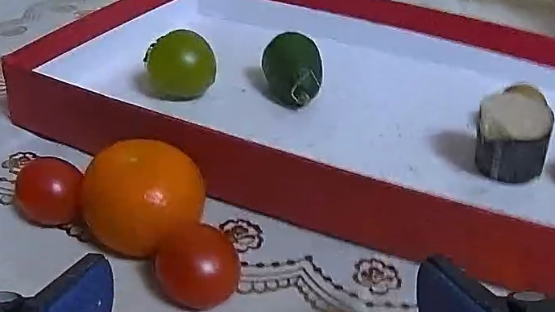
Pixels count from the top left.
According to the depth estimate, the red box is 14.5 inches from the camera.
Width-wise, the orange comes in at 1.7 inches.
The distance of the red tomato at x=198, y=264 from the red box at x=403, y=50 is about 9.1 inches.
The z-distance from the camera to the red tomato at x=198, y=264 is 7.1 inches.
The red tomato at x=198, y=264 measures 1.0 inches across.
